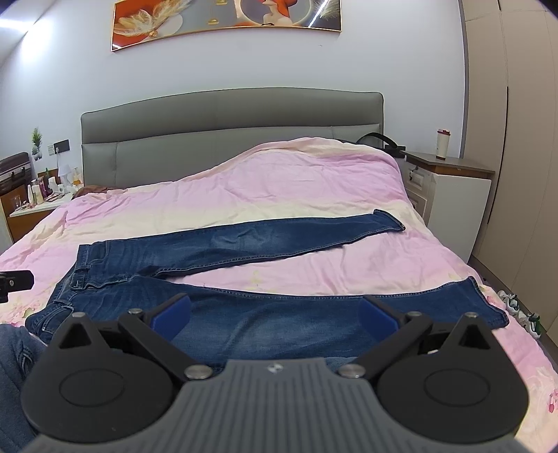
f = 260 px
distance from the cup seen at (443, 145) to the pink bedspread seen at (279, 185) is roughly 1.18 m
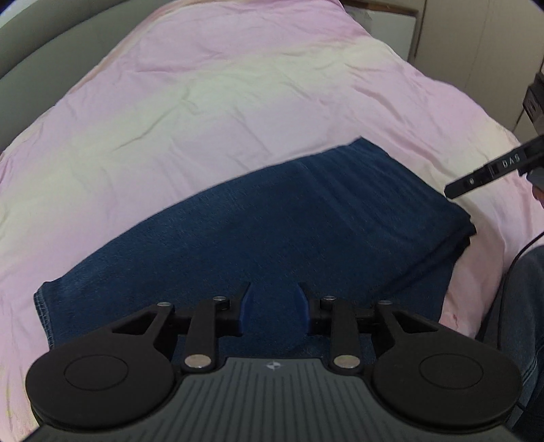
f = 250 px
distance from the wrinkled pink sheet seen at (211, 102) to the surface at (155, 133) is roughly 0.12 m
